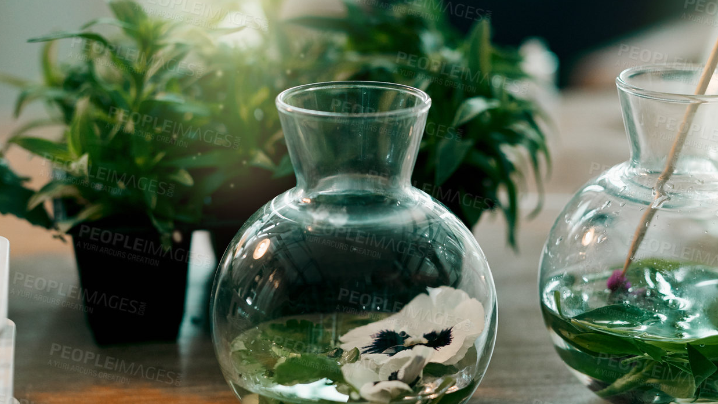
(1) Length of the white flower in water near (x=424, y=328)?
Solution: It's about 2.0 in long.
(2) Find the true width of the black plant pot near (x=131, y=280).
Solution: Probably around 2.2 in.
(3) What distance separates the white flower in water near (x=424, y=328) from the camera?
Solution: Its depth is about 17.3 in.
(4) What distance is the black plant pot near (x=131, y=280) from the camera at?
Solution: It's 21.0 in away.
(5) the depth at the glass flask with white flower near (x=353, y=282)?
Solution: It's 17.0 in away.
